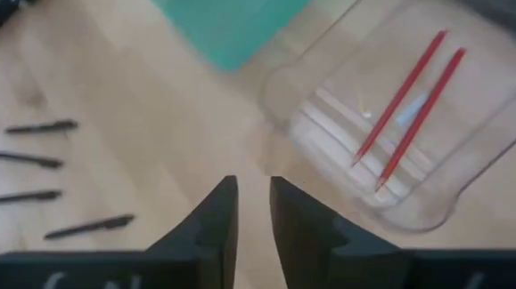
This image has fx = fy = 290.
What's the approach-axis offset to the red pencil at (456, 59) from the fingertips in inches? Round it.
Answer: Roughly 8 in.
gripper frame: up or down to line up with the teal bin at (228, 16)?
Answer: Up.
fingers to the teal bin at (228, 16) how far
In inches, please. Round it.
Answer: Roughly 13 in.
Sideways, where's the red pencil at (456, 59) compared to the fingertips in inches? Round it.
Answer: Right: 9 in.
